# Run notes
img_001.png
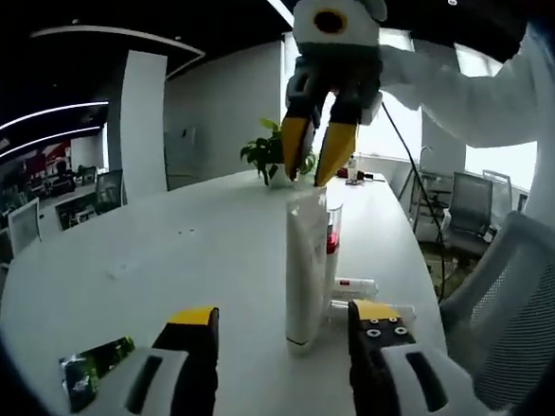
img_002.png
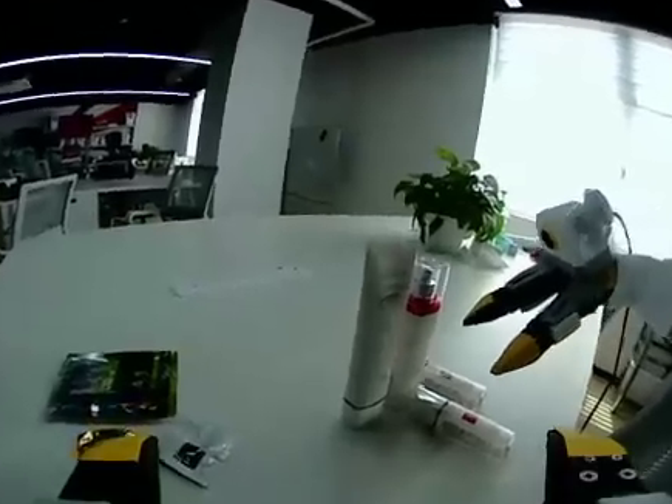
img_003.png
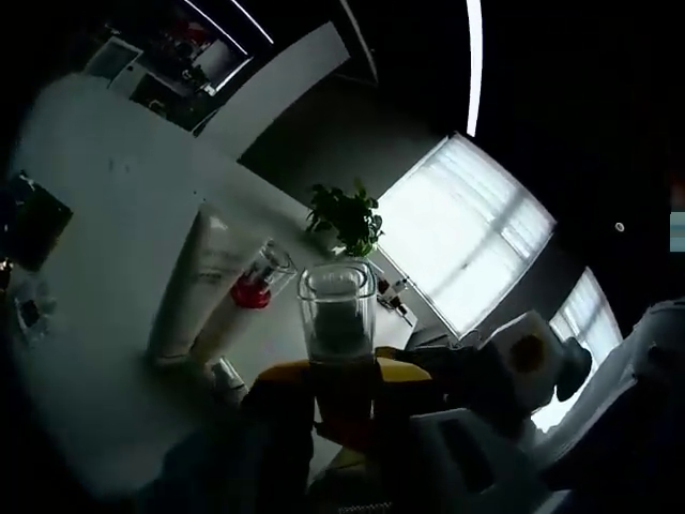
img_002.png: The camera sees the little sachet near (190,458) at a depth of 22 cm.
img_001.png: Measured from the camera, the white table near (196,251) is 42 cm away.
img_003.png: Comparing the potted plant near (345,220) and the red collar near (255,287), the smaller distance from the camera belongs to the red collar.
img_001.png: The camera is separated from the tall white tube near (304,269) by 14 cm.
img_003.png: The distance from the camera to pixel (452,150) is 245 cm.
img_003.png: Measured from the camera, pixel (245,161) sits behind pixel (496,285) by 129 cm.
